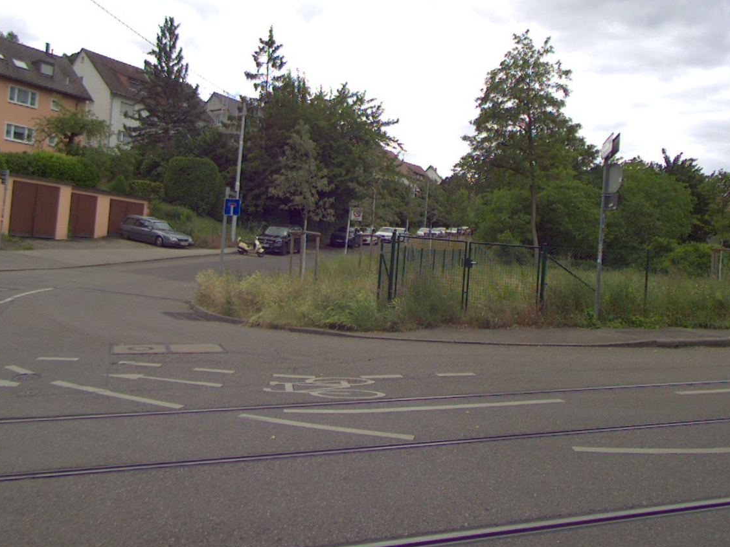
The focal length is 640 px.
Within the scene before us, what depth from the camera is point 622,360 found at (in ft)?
30.6

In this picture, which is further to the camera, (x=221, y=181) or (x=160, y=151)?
(x=160, y=151)

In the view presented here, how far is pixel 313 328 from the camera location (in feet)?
38.2

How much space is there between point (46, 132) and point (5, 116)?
3439 mm

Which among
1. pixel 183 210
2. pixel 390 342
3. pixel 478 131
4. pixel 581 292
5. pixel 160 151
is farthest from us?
pixel 160 151

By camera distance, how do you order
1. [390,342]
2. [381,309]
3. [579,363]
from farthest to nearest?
[381,309]
[390,342]
[579,363]

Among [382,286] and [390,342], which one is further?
[382,286]

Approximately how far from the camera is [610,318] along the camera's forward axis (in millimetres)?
13465

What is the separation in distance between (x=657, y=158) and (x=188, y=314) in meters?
78.1

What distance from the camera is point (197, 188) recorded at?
4036 cm

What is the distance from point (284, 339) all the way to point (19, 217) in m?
24.8

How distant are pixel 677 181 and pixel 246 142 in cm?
4734

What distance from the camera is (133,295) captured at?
1547cm

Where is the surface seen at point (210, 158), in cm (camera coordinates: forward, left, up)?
(4141, 1032, 735)

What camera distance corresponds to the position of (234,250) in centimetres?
3270

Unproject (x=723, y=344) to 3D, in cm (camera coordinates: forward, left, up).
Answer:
(1159, -616, -115)

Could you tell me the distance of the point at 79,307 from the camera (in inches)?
482

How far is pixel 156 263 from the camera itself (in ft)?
79.0

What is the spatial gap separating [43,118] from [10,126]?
9.07ft

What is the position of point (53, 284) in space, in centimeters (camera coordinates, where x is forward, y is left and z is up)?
(1536, 776, -27)

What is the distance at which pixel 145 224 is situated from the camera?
33.6 m

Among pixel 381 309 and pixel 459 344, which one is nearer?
pixel 459 344

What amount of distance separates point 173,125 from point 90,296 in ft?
131
